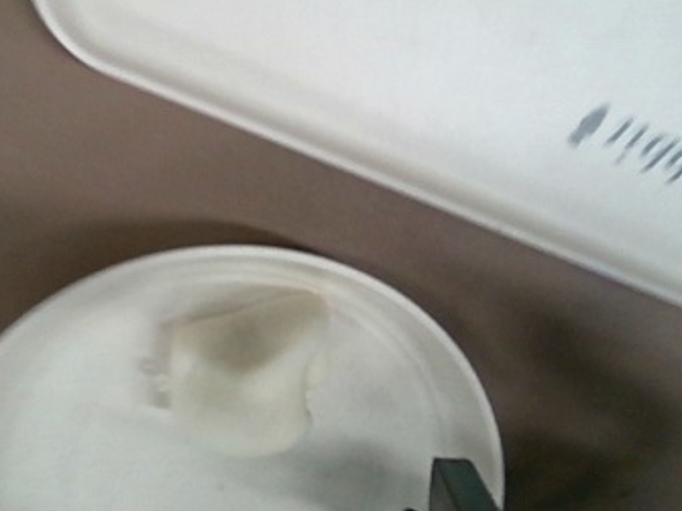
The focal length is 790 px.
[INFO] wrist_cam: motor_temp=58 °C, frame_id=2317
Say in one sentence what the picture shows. The picture is a blurry close view of a pale, irregular item on a round white plate, next to a white tray-like object with dark markings.
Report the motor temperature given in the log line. The motor temperature is 58 °C.
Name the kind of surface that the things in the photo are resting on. A plain brown surface
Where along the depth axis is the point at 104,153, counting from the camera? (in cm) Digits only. 24.7
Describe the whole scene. A round white plate holds a blurry, pale, off-white item with an irregular shape. Above it is part of a white tray-like object with a rounded corner and some dark grey markings, and both are on a brown surface. A small dark object pokes in at the bottom edge.
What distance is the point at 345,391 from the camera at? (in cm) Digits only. 28.5
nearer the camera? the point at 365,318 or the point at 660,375 point at 365,318
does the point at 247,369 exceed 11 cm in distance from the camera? yes
